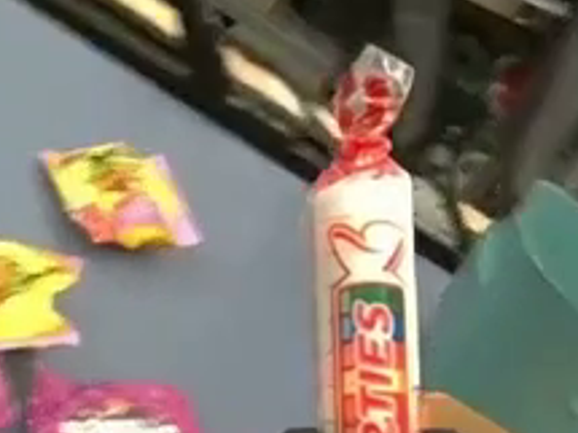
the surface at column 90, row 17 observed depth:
63.9 centimetres
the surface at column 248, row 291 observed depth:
49.2 centimetres
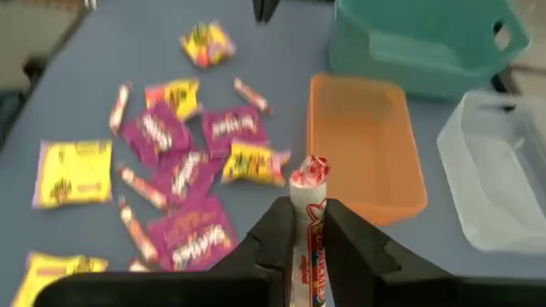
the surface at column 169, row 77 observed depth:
46.1 centimetres
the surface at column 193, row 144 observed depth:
40.0 centimetres
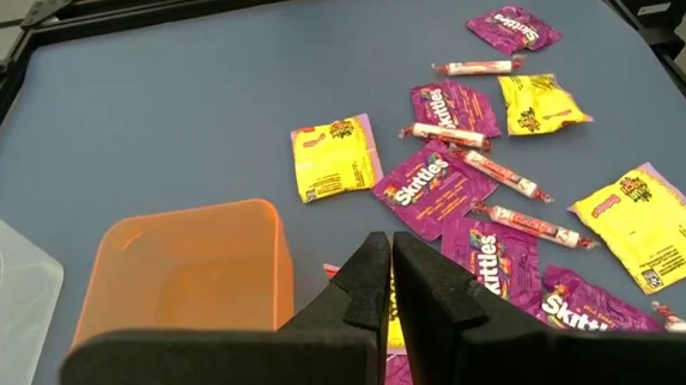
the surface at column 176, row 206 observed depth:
36.4 centimetres
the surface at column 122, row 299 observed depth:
27.7 centimetres
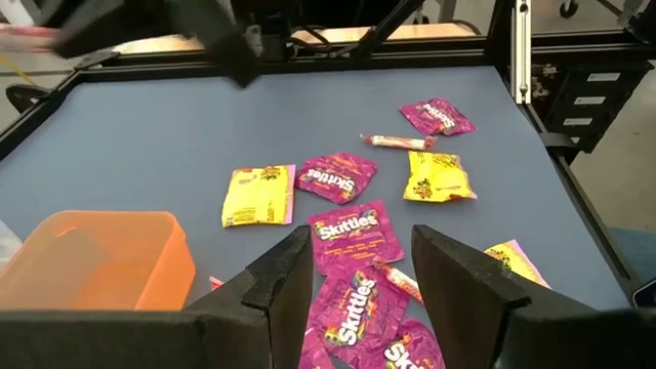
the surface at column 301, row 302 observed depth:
8.6 centimetres
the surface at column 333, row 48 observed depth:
57.1 centimetres
